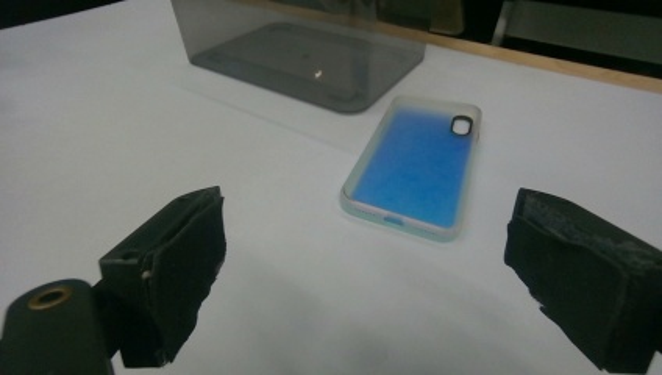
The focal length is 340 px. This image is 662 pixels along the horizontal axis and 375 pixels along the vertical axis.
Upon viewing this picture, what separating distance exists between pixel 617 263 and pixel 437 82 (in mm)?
309

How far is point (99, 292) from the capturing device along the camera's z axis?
6.1 centimetres

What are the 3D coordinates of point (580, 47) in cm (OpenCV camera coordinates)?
(105.5, -58.8, 142.2)

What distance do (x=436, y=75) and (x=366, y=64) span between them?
4.63 inches

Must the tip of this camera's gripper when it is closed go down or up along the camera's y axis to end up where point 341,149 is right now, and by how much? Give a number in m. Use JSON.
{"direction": "up", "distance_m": 0.035}

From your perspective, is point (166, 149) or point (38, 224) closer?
point (38, 224)

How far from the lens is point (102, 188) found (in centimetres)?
22.6

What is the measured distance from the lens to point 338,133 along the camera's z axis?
273 mm

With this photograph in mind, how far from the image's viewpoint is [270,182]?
232 mm

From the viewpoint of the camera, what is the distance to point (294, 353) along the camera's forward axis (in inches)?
5.85

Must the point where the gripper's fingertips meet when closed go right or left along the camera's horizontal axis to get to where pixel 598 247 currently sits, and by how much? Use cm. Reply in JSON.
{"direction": "right", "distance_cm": 4.3}

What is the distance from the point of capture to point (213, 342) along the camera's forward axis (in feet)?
0.499

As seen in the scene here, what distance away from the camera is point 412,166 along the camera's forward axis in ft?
0.790

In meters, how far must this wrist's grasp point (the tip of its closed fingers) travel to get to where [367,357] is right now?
0.077

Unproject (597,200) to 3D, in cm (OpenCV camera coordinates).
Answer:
(17.2, 0.9, 21.7)

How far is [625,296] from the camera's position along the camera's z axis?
0.193ft

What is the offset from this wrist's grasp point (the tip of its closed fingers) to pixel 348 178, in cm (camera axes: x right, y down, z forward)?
(0.4, -1.2, 12.0)

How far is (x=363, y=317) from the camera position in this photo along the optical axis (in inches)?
6.32

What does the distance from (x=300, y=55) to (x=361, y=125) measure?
77mm

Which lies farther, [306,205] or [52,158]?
[52,158]

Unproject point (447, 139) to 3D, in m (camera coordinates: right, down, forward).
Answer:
(0.091, -0.037, 0.264)

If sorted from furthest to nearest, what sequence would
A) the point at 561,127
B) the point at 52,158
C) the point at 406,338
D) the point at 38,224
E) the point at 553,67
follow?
the point at 553,67 > the point at 561,127 > the point at 52,158 > the point at 38,224 > the point at 406,338

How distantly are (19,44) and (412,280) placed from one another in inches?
21.48

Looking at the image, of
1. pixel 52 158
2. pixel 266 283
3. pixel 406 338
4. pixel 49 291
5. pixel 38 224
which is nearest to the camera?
pixel 49 291

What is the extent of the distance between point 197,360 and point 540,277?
139 mm

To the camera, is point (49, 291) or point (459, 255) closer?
point (49, 291)

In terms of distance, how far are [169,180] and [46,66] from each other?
28.1cm
